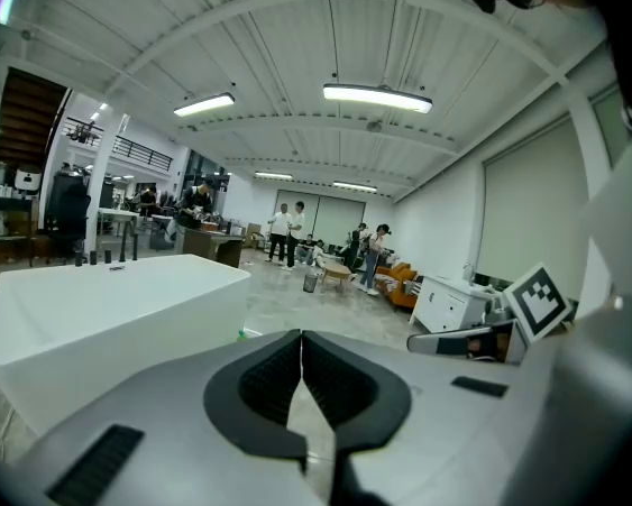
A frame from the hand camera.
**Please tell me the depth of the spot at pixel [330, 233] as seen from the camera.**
5.40 m.

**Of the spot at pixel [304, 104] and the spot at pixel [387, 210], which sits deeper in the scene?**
The spot at pixel [387, 210].

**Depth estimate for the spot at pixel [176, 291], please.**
0.69 m.

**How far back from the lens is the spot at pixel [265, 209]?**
5.31 m.

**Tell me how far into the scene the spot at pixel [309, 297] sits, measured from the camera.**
2.66 m.

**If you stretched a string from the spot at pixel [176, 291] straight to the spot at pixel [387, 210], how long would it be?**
5.58 m.

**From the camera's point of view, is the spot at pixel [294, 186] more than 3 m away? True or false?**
True.

